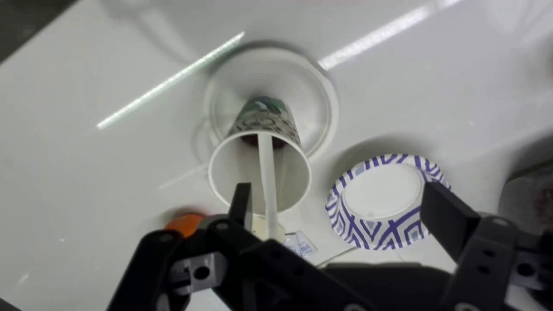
[request] Distance from camera: which is greater, the surface at <22, 275> or the surface at <268, 260>? Answer in a sentence.
[reply] In terms of distance to the camera, between the surface at <22, 275> and the surface at <268, 260> the larger belongs to the surface at <22, 275>.
[request] In this photo, does the surface at <320, 247> lie less than 23cm from the point the shot was taken from?
[reply] no
[request] Please report the distance between the lens and the surface at <201, 117>. Use centimeters. Answer in a sentence.
[reply] From where the picture was taken, the surface at <201, 117> is about 36.4cm away.
[request] Judging from the image, how far is the surface at <22, 275> from the surface at <320, 247>? Use centimeters. Answer in a sentence.
[reply] The direct distance between the surface at <22, 275> and the surface at <320, 247> works out to 50.4cm.
[request] Which sits closer to the camera, the surface at <491, 109> or the surface at <521, 257>, in this frame? Answer in a sentence.
[reply] Checking the surface at <491, 109> against the surface at <521, 257>, the one with less depth is the surface at <521, 257>.
[request] Distance of the surface at <506, 284> from the lens? Use centimeters. Answer in a sentence.
[reply] The camera sees the surface at <506, 284> at a depth of 8.0cm.
[request] Taking depth into account, what's the distance between the surface at <506, 284> and the surface at <521, 257>? Use centimeters. Answer in a sentence.
[reply] Measured in 3D, the distance from the surface at <506, 284> to the surface at <521, 257> is 4.2cm.
